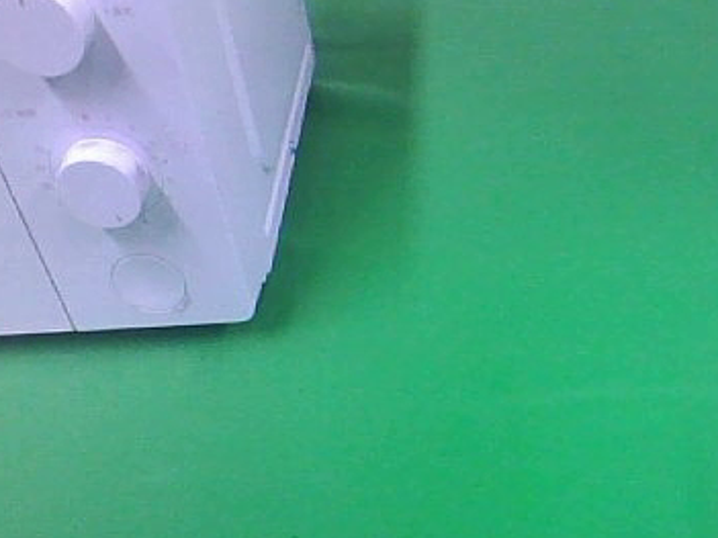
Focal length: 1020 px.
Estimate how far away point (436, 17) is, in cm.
78.7
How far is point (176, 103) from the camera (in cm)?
43.6
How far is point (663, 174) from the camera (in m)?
0.65
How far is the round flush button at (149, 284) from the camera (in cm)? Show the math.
Physical span ≈ 3.5 cm
Edge pixels: (113, 284), (185, 284)
Apparent span = 185 − 113 = 72 px
Depth = focal length × physical span / apparent span = 1020 × 3.5 / 72 = 49.6 cm
